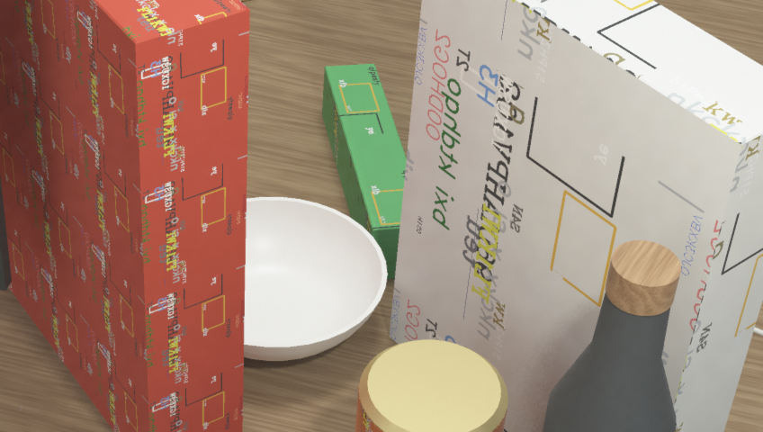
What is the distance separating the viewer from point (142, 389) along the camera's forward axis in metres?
0.836

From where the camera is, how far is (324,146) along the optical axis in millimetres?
1119

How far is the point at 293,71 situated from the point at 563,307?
419 mm

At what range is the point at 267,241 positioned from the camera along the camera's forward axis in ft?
3.321

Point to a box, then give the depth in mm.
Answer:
(366, 152), 1046 mm

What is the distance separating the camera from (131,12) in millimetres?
711

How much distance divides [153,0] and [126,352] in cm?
20.7

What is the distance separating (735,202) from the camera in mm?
715

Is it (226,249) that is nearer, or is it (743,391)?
(226,249)

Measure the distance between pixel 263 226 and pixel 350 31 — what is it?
27.1 cm

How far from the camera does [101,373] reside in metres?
0.887

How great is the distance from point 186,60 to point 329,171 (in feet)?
1.267

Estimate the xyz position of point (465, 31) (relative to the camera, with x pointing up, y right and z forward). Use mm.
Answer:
(92, 42, 806)

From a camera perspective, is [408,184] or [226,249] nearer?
[226,249]

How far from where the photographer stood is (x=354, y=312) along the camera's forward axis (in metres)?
0.970

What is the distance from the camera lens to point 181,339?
2.697ft

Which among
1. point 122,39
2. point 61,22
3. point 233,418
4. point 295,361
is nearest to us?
point 122,39

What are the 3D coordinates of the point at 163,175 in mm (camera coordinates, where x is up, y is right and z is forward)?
(19, -101, 748)
